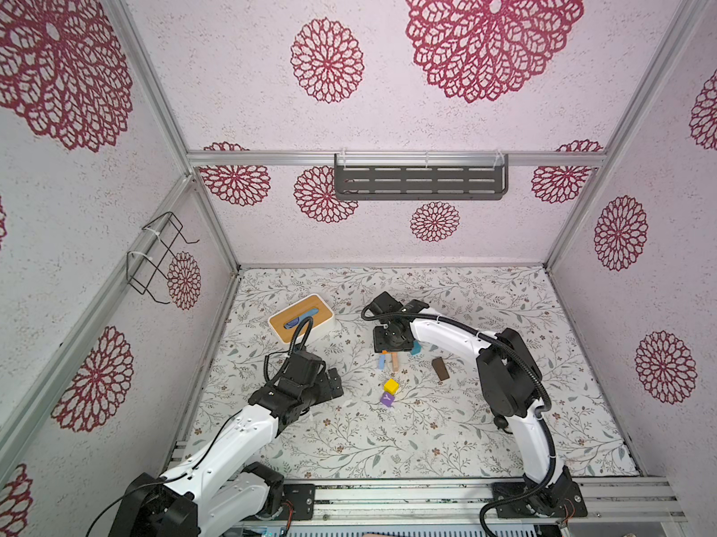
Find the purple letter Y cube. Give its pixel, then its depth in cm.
(386, 398), 90.3 cm
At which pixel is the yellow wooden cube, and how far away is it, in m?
(391, 387), 0.921 m
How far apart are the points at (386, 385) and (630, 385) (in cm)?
65.7
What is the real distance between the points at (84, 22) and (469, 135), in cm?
86.6
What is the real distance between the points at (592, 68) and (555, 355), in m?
0.755
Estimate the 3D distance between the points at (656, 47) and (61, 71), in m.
1.224
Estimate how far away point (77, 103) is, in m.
0.620
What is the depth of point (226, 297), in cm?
120.8
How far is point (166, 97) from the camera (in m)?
0.835
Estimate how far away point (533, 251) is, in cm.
125.8
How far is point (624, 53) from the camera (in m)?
0.776
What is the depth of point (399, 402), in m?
0.908
